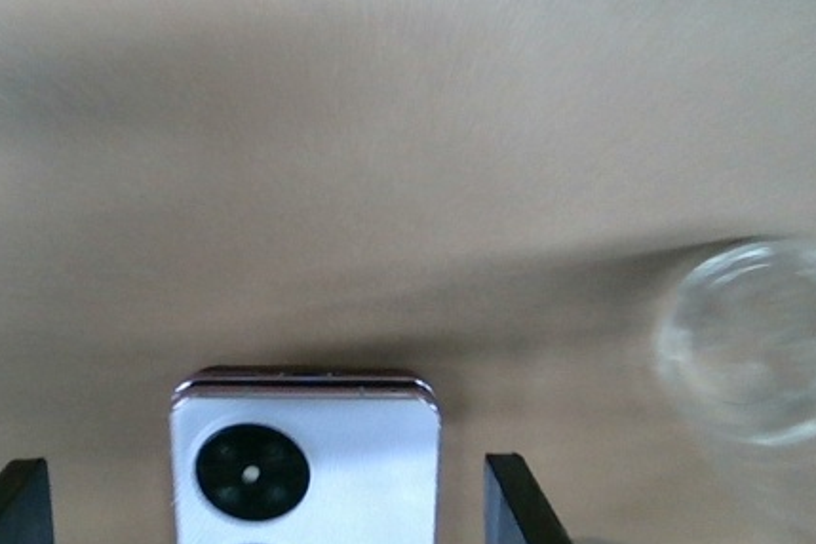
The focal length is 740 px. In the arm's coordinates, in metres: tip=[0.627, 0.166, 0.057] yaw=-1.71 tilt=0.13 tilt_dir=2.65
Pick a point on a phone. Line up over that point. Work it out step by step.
Phone: at (303, 541)
Spot straight below the gripper: (283, 378)
Error right in the picture ~ 0.005 m
Error up in the picture ~ -0.049 m
Picture right, in the arm's axes = (cos(yaw), sin(yaw)) = (cos(-1.71), sin(-1.71)) = (-0.139, -0.990)
Picture up, in the arm's axes = (-sin(yaw), cos(yaw)) = (0.990, -0.139)
Move = error right * picture right + error up * picture up = 0.005 * (-0.139, -0.990) + (-0.049) * (0.990, -0.139) = (-0.049, 0.002) m
Goal = tip + move = (0.627, 0.166) + (-0.049, 0.002) = (0.578, 0.168) m
Distance to move = sqrt((-0.049)**2 + 0.002**2) = 0.049 m
Lined up before the move (within 0.02 m)? 0.049 >= 0.02, so no
